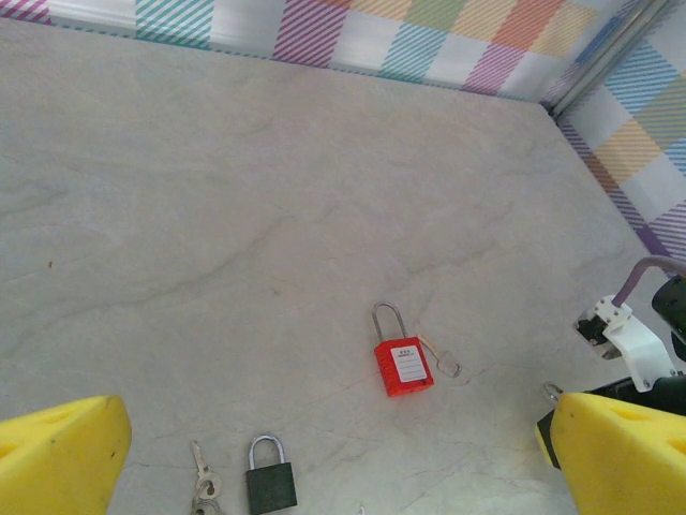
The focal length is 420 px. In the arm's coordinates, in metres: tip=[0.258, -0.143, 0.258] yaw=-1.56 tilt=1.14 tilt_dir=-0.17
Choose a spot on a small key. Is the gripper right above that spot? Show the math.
Small key: at (208, 485)
Spot straight below the gripper: below the image
Gap right in the image ≈ -0.001 m
Gap up in the image ≈ 0.022 m
Image right, in the arm's axes = (cos(yaw), sin(yaw)) = (cos(-1.56), sin(-1.56)) = (0.011, -1.000)
Image up, in the arm's axes = (-sin(yaw), cos(yaw)) = (1.000, 0.011)
Move = gap right · image right + gap up · image up = -0.001 · (0.011, -1.000) + 0.022 · (1.000, 0.011) = (0.022, 0.001) m
Goal = tip + move = (0.258, -0.143) + (0.022, 0.001) = (0.280, -0.142) m
Length of the move = √(0.022² + 0.001²) = 0.022 m
Lined up (within 0.02 m)? 0.022 ≥ 0.02, so no
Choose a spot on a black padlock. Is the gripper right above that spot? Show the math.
Black padlock: at (270, 483)
Spot straight below the gripper: below the image
Gap right in the image ≈ 0.039 m
Gap up in the image ≈ 0.025 m
Image right, in the arm's axes = (cos(yaw), sin(yaw)) = (cos(-1.56), sin(-1.56)) = (0.011, -1.000)
Image up, in the arm's axes = (-sin(yaw), cos(yaw)) = (1.000, 0.011)
Move = gap right · image right + gap up · image up = 0.039 · (0.011, -1.000) + 0.025 · (1.000, 0.011) = (0.025, -0.039) m
Goal = tip + move = (0.258, -0.143) + (0.025, -0.039) = (0.283, -0.182) m
Length of the move = √(0.025² + (-0.039)²) = 0.046 m
Lined up (within 0.02 m)? 0.046 ≥ 0.02, so no
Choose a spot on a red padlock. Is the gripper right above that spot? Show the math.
Red padlock: at (405, 372)
Spot straight below the gripper: below the image
Gap right in the image ≈ 0.145 m
Gap up in the image ≈ 0.113 m
Image right, in the arm's axes = (cos(yaw), sin(yaw)) = (cos(-1.56), sin(-1.56)) = (0.011, -1.000)
Image up, in the arm's axes = (-sin(yaw), cos(yaw)) = (1.000, 0.011)
Move = gap right · image right + gap up · image up = 0.145 · (0.011, -1.000) + 0.113 · (1.000, 0.011) = (0.115, -0.144) m
Goal = tip + move = (0.258, -0.143) + (0.115, -0.144) = (0.373, -0.287) m
Length of the move = √(0.115² + (-0.144)²) = 0.184 m
Lined up (within 0.02 m)? 0.184 ≥ 0.02, so no
